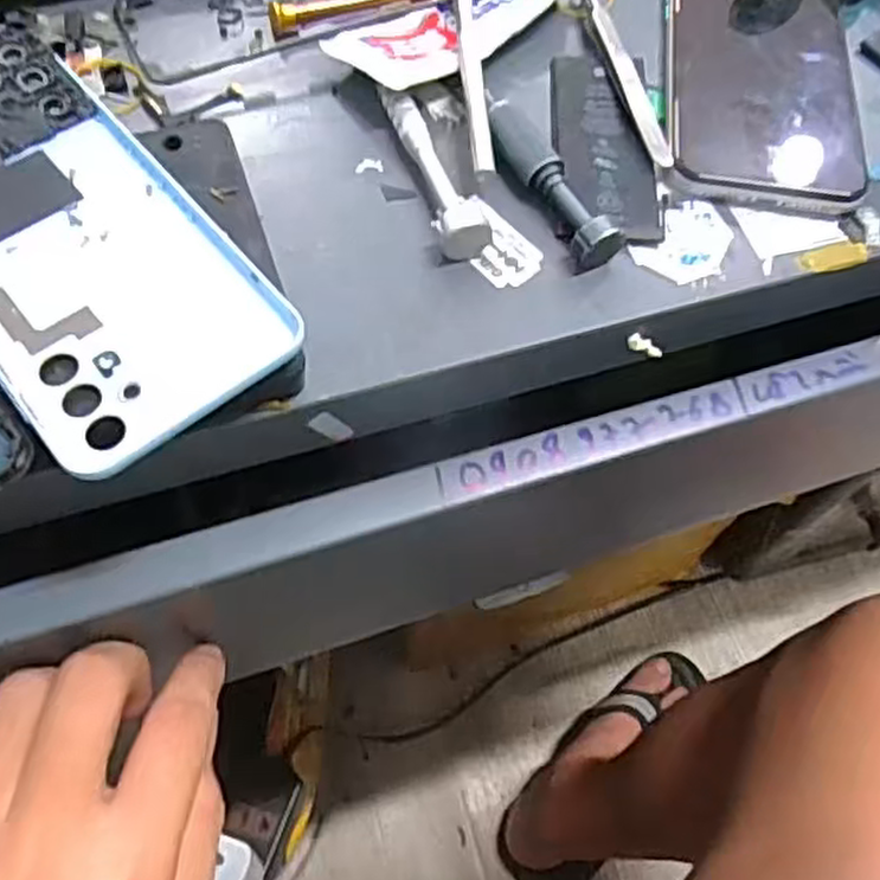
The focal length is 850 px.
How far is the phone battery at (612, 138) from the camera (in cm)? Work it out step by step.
Opposite edges: (555, 56), (646, 244)
Physical span ≈ 8.1 cm
Span in pixels = √((646 - 555)² + (244 - 56)²) = 209 px
Depth = focal length × physical span / span in pixels = 850 × 8.1 / 209 = 32.9 cm
